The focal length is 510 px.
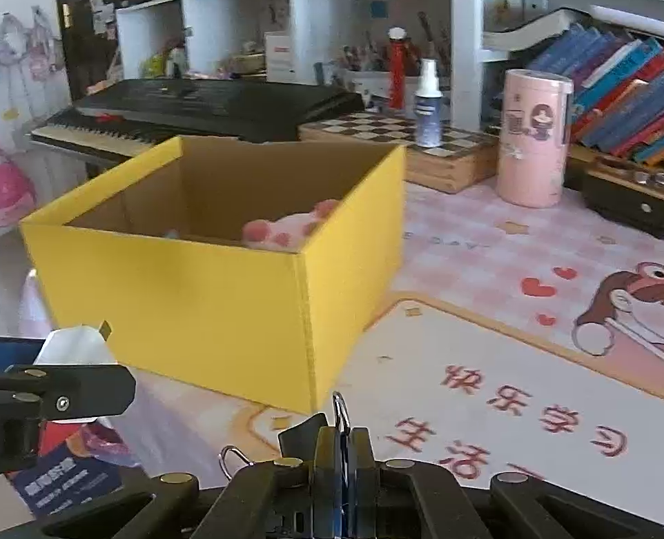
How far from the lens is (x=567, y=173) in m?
0.670

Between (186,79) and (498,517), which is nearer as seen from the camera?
(498,517)

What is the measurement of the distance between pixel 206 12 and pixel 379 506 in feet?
4.451

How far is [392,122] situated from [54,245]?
0.574 metres

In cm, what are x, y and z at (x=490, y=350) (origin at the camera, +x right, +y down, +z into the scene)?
(11.8, 5.9, 36.8)

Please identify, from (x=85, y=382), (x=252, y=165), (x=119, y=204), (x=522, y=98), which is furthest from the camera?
(x=522, y=98)

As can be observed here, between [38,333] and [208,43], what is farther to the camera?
[208,43]

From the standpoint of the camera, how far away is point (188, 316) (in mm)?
310

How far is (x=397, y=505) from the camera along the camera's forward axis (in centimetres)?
8.8

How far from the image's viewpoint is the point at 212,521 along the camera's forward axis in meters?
0.069

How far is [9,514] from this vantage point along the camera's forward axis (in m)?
1.007

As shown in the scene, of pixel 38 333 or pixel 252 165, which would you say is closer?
pixel 252 165

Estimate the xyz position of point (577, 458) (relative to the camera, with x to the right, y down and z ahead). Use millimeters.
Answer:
(150, 113, 273)

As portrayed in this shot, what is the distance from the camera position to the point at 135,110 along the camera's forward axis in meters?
1.088

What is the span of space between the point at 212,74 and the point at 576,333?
1.173m

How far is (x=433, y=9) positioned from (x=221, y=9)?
57.7cm

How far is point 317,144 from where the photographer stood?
452 mm

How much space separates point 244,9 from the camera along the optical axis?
50.18 inches

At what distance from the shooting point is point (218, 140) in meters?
0.489

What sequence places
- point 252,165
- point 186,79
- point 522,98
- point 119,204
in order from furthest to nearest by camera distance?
point 186,79 → point 522,98 → point 252,165 → point 119,204

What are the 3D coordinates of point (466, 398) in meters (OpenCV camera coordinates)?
(0.089, 0.085, 0.326)

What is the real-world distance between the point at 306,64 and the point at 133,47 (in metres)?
0.756

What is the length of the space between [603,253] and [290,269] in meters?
0.387
